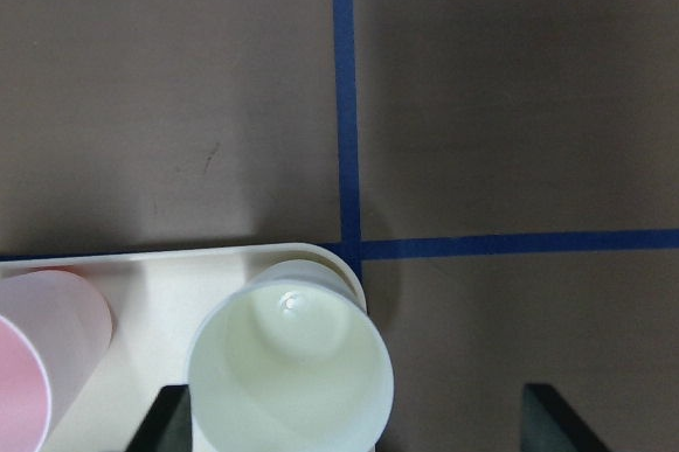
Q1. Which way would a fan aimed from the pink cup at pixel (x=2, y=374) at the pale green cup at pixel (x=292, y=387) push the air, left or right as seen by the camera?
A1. right

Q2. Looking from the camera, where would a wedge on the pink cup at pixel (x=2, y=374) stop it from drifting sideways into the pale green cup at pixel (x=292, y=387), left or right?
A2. right

